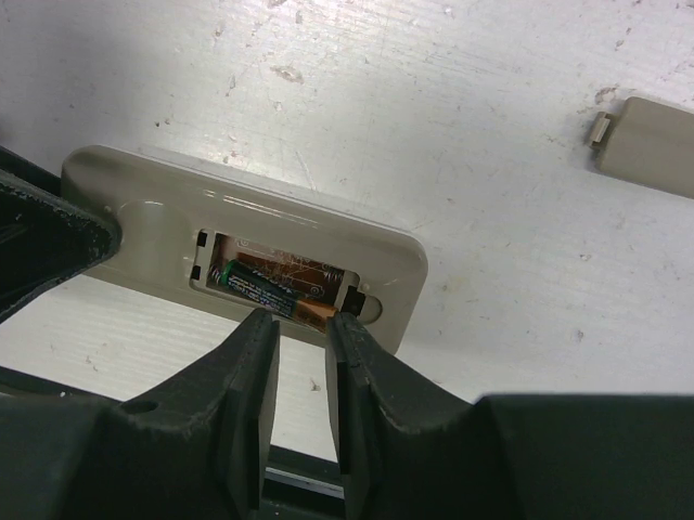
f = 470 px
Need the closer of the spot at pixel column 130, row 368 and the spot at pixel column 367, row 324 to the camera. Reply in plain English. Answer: In this photo, of the spot at pixel column 130, row 368 and the spot at pixel column 367, row 324, the one closer to the camera is the spot at pixel column 367, row 324.
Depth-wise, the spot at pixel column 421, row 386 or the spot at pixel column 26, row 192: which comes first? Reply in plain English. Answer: Of the spot at pixel column 421, row 386 and the spot at pixel column 26, row 192, nearest the camera position is the spot at pixel column 421, row 386.
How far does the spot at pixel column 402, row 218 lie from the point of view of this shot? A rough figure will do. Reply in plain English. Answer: The camera sees the spot at pixel column 402, row 218 at a depth of 17 cm.
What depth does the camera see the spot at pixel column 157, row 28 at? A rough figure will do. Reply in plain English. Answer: The distance from the camera to the spot at pixel column 157, row 28 is 15 cm.
